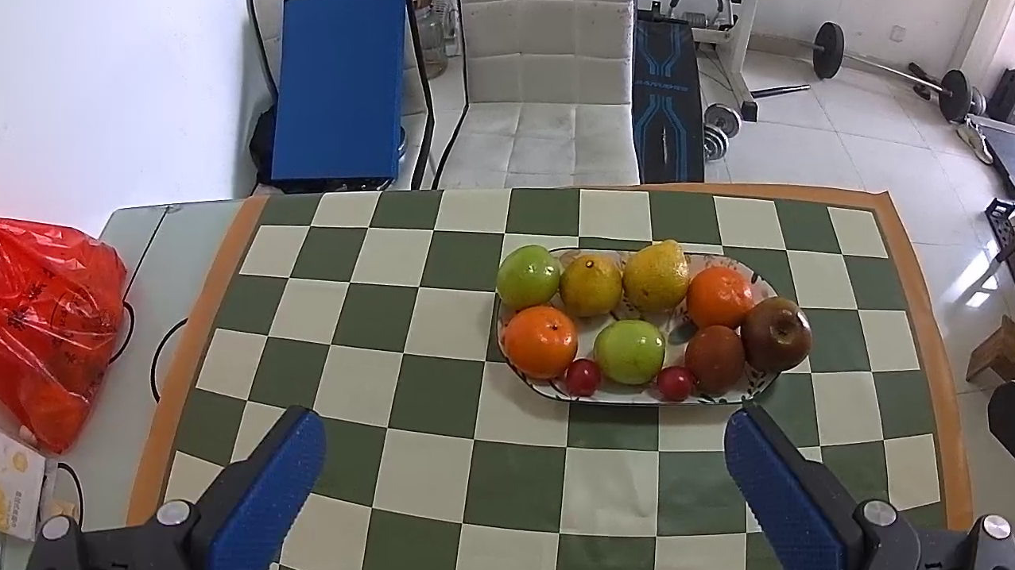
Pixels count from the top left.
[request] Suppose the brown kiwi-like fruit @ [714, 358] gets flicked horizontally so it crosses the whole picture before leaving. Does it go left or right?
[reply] left
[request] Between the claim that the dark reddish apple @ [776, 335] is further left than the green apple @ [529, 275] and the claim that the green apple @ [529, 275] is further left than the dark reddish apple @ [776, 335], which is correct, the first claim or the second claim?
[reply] the second claim
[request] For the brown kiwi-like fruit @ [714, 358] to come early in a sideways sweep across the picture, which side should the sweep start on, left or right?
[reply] right
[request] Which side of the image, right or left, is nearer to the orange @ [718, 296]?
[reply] right
